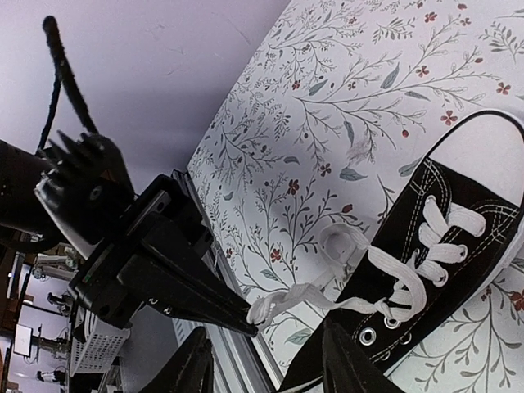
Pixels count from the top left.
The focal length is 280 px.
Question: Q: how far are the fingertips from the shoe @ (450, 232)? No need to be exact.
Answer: The shoe @ (450, 232) is 10 cm away.

